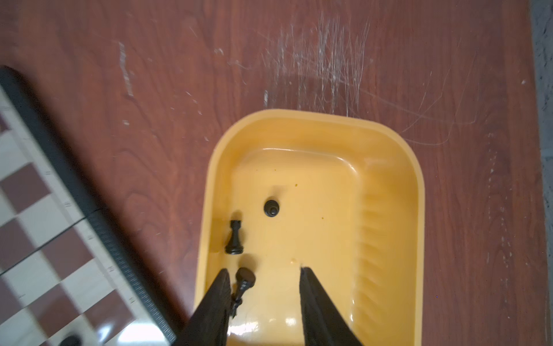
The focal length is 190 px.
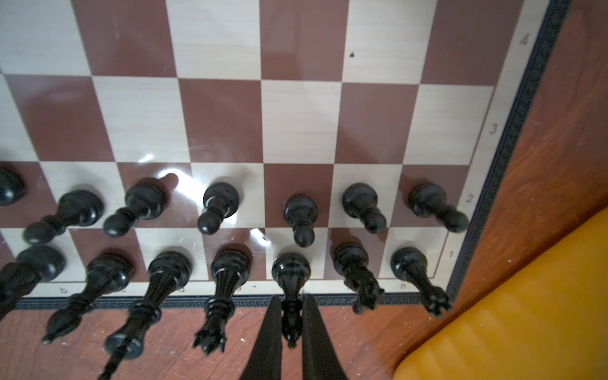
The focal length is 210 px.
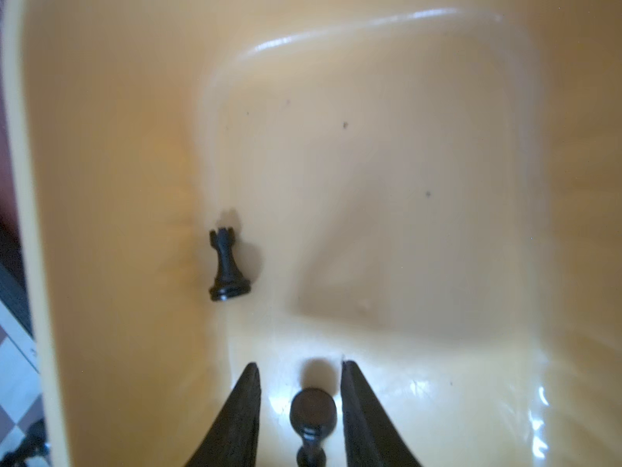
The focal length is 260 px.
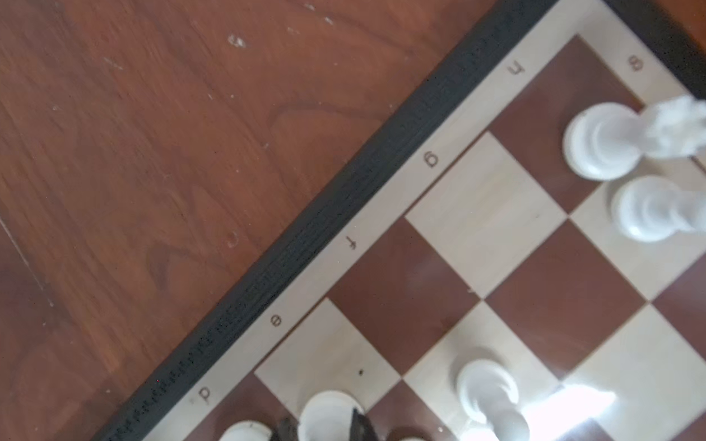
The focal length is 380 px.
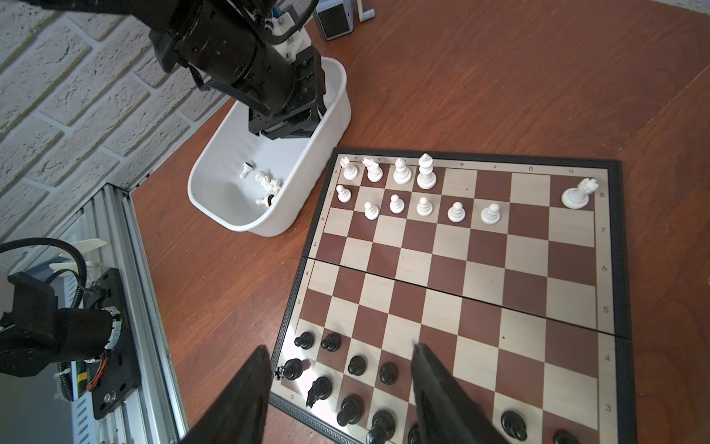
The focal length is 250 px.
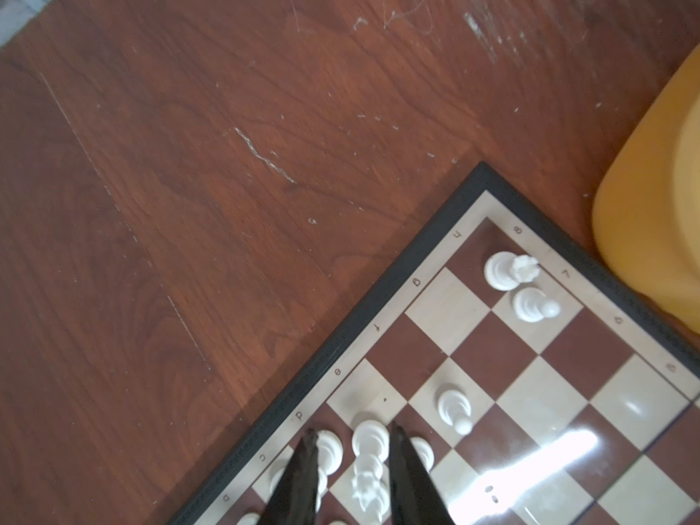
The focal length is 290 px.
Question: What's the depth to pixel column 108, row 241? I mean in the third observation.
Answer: Estimated at 7.6 cm.

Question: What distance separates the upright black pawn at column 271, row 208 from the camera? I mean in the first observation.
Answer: About 19.6 cm from the camera.

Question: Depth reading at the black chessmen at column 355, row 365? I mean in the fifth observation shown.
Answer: Its depth is about 23.5 cm.

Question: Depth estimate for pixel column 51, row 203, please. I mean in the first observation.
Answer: 16.8 cm, roughly.

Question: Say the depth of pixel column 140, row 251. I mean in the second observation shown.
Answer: I'd say 10.8 cm.

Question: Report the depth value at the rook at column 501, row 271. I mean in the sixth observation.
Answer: Maybe 14.6 cm.

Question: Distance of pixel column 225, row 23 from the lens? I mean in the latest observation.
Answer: Approximately 20.6 cm.

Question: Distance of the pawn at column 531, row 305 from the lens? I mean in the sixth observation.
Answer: The pawn at column 531, row 305 sits about 14.2 cm away.

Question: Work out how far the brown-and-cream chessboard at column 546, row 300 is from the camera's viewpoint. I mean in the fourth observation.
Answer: Maybe 11.3 cm.

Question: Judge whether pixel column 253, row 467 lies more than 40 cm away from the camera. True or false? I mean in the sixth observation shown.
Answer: false

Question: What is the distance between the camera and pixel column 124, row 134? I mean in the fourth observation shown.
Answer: About 12.7 cm.

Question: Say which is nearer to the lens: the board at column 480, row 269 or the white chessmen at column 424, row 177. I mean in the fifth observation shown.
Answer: That's the board.

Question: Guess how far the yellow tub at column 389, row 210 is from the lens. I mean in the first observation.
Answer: Roughly 17.8 cm from the viewpoint.

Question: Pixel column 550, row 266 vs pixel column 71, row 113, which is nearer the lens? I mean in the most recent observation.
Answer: Going with pixel column 550, row 266.

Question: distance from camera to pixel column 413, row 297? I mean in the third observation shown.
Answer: I'd estimate 11.3 cm.

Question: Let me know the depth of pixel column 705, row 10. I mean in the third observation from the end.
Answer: Close to 12.3 cm.

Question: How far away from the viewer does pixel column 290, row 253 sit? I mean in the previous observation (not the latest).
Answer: About 32.8 cm.

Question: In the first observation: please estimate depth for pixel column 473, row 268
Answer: Pixel column 473, row 268 sits about 22.6 cm away.

